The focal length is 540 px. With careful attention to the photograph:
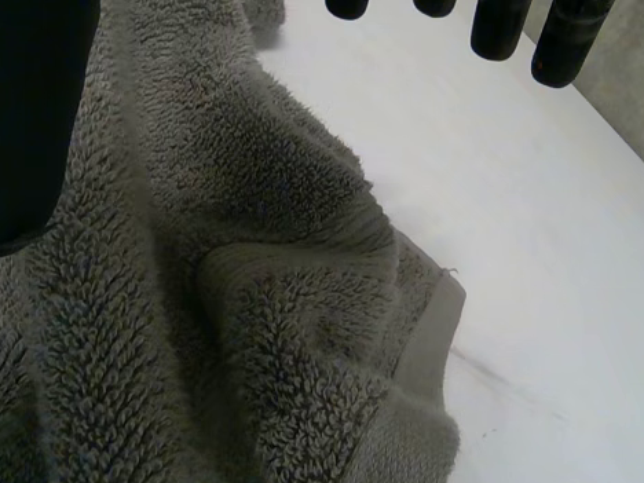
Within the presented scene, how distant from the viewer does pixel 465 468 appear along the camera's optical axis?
219 millimetres

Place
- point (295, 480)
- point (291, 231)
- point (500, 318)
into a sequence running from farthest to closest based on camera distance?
point (500, 318)
point (291, 231)
point (295, 480)

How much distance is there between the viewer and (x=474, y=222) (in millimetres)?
330

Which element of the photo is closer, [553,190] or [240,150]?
[240,150]

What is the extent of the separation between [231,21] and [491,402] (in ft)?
0.65

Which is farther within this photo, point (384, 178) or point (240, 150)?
point (384, 178)

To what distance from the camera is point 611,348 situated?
329 millimetres

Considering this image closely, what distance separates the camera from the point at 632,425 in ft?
0.97

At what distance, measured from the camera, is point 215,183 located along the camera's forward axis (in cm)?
19.2

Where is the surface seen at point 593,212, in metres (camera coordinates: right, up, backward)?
(0.224, 0.024, -0.441)

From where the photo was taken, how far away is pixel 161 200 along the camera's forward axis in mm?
192

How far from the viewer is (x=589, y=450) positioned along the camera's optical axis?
264 millimetres

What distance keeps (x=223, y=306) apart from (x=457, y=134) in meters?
0.29

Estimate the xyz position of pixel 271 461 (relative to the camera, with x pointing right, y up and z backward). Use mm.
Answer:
(-11, -47, -120)

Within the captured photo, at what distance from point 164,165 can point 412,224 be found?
0.15 meters

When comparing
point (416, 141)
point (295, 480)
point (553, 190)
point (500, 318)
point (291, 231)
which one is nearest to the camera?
point (295, 480)

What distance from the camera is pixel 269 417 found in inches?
4.86

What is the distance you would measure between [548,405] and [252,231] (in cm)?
17.7

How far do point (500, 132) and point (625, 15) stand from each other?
1.089ft

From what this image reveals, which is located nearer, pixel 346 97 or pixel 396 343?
pixel 396 343

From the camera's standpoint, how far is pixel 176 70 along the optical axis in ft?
0.66

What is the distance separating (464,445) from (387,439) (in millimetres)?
123

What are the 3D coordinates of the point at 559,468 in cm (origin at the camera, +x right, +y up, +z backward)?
(10.6, -10.2, -24.7)
